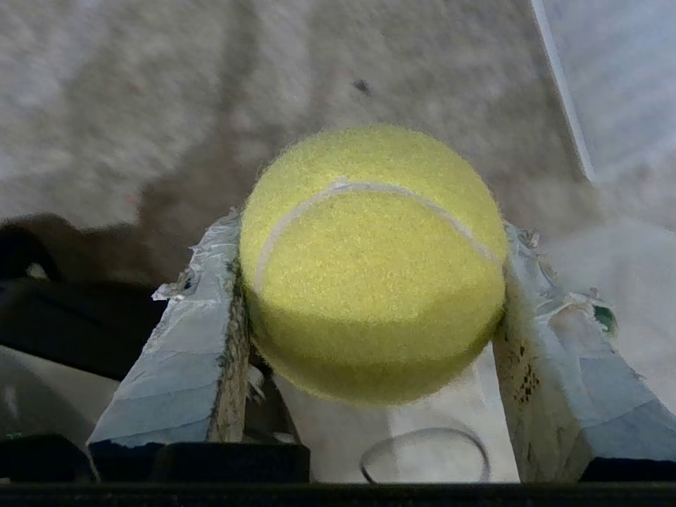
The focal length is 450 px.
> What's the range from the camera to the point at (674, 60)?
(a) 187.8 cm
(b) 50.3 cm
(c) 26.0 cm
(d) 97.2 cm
b
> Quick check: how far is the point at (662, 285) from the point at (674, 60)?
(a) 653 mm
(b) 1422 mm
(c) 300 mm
c
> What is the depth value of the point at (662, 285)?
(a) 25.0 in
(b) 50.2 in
a
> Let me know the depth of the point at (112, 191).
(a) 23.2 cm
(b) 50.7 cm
b
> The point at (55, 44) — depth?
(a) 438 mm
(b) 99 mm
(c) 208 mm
a
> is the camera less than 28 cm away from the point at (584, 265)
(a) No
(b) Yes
a
